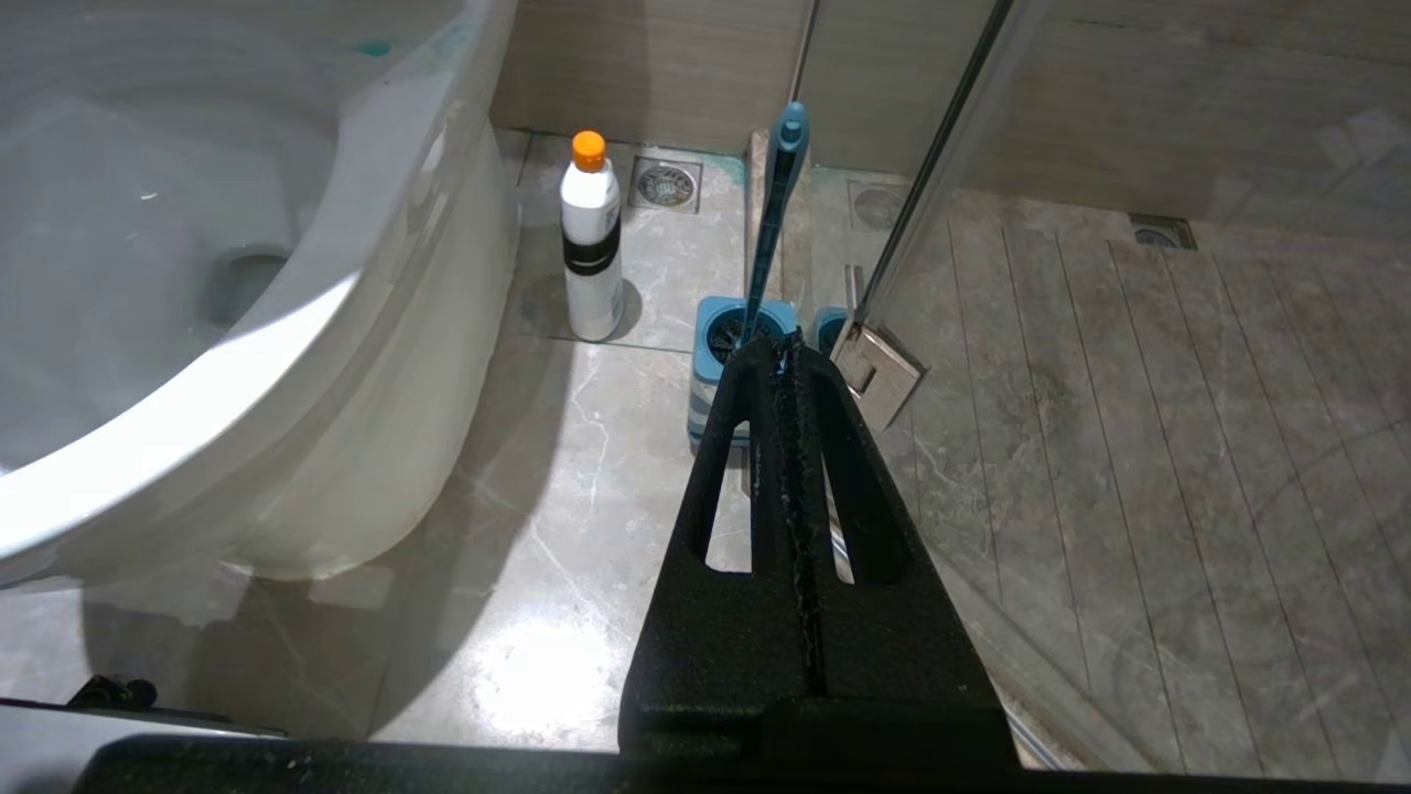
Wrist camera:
Can I get the width of the cleaner at column 590, row 196 (cm)?
=> approximately 6.2 cm
In terms of distance to the camera, which is greater: the toilet bowl or the floor drain at column 664, row 180?
=> the floor drain
